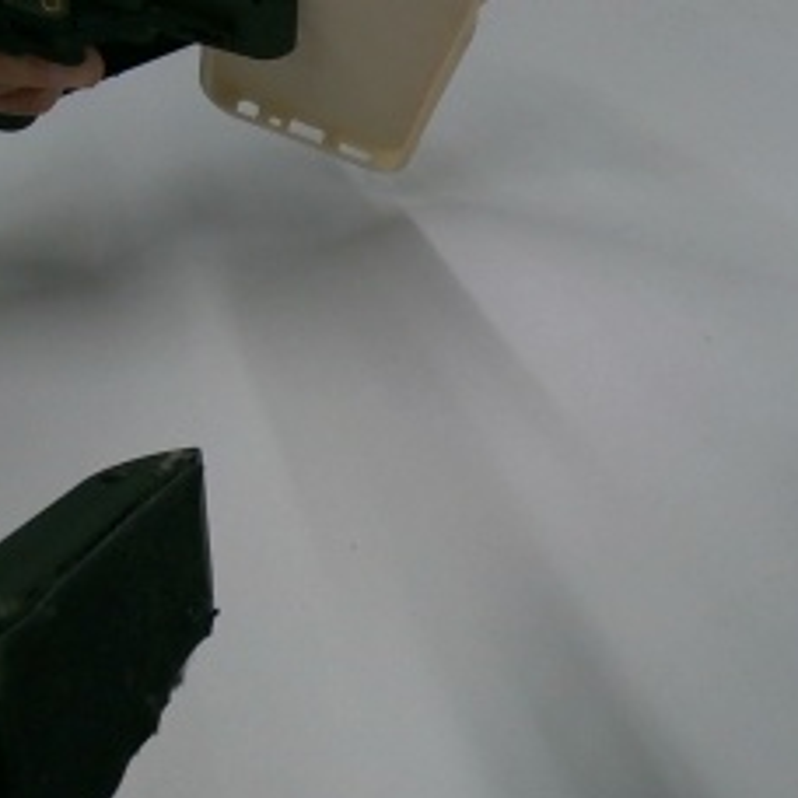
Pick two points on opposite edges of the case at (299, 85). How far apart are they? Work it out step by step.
Real size: about 8.9 cm
Edges: (204, 85), (446, 85)
Size in pixels = 446 - 204 = 242 px
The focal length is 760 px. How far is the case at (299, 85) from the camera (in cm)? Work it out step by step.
Depth = focal length * real size / size in pixels = 760 * 8.9 / 242 = 28.0 cm
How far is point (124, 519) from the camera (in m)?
0.071
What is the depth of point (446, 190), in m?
0.317
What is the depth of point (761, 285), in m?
0.245
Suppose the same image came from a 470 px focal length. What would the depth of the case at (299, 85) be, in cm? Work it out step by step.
Depth = focal length * real size / size in pixels = 470 * 8.9 / 242 = 17.3 cm
